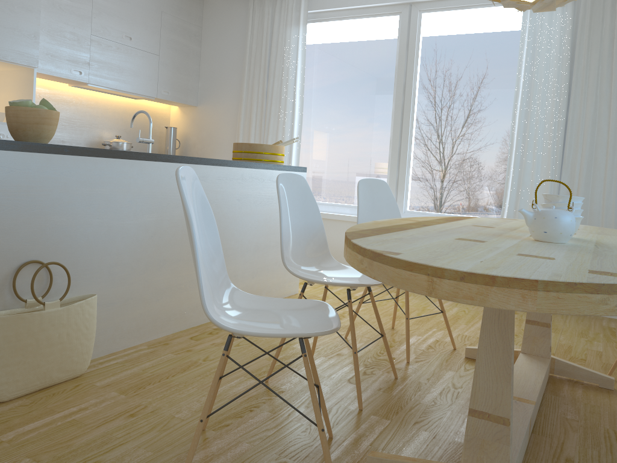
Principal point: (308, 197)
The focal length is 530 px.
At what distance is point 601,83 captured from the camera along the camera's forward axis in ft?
12.8

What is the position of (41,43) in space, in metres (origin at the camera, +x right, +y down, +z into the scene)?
(-2.10, -1.21, 4.19)

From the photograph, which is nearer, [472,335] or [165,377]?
[165,377]

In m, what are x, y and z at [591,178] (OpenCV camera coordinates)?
(2.07, -0.14, 3.91)

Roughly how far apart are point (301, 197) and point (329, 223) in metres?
2.55

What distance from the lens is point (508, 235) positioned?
195 cm

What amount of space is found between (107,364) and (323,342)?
1.10 m

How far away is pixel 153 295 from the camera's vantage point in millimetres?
2709

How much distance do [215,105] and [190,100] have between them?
0.91ft

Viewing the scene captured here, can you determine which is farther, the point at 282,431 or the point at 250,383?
the point at 250,383

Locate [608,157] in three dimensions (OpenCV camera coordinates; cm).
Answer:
(216, -29, 385)

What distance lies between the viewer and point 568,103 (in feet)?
13.2

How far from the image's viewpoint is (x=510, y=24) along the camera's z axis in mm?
4332

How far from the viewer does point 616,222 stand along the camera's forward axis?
12.8 ft

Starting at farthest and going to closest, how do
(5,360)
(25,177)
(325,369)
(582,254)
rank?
1. (325,369)
2. (25,177)
3. (5,360)
4. (582,254)

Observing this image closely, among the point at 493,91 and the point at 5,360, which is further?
the point at 493,91

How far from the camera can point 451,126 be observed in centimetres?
457

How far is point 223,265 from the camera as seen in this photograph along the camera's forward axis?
70.4 inches

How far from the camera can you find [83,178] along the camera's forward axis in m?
2.29

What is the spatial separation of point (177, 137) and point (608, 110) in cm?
420

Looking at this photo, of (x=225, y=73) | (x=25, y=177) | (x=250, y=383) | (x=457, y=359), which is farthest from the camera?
(x=225, y=73)

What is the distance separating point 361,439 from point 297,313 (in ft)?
1.75

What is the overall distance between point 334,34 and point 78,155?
340 centimetres
